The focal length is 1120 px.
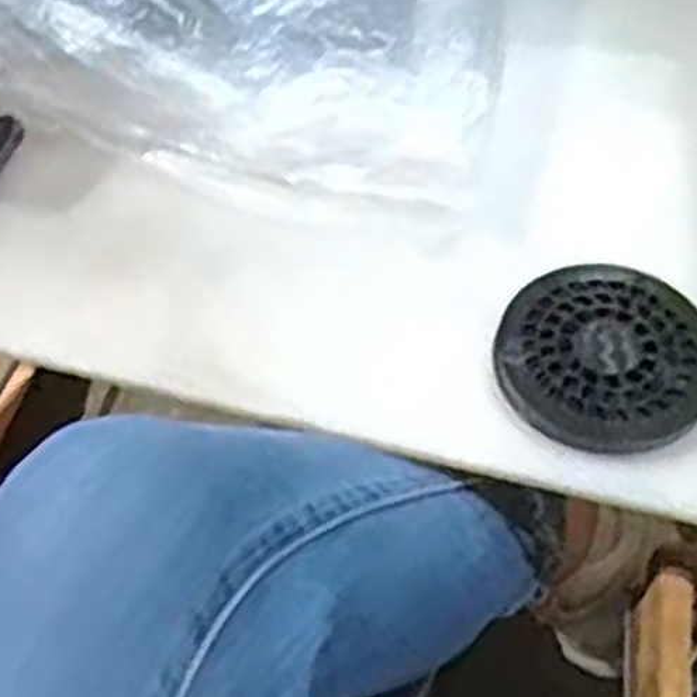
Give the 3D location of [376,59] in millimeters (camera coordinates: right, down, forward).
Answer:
(16, -156, 599)

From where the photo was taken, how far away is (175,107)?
0.583 metres

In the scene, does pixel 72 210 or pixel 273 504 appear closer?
pixel 273 504

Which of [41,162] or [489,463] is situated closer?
[489,463]

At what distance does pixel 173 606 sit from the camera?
1.186ft

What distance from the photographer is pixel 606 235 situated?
581mm

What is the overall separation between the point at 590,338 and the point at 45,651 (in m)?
0.295

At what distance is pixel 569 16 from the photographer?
26.36 inches

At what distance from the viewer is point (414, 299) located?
562 millimetres

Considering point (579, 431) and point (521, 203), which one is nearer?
point (579, 431)

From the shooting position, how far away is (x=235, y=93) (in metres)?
0.577

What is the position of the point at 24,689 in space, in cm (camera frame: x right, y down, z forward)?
(-9.9, 10.4, 34.7)

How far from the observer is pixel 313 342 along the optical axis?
558mm

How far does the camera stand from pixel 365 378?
545mm

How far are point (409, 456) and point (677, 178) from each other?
0.716ft

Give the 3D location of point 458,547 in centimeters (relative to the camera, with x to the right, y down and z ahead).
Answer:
(4.6, 8.3, 48.7)

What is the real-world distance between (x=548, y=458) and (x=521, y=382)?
0.120 ft

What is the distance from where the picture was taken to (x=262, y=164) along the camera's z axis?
0.608 metres

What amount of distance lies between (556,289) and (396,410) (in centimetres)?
9.8

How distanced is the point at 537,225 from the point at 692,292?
81 millimetres

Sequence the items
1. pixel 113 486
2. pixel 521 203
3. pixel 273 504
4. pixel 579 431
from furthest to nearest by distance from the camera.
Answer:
pixel 521 203, pixel 579 431, pixel 273 504, pixel 113 486

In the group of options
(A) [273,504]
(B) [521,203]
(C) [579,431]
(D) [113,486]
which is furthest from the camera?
(B) [521,203]

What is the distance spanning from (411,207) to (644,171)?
12.8 cm
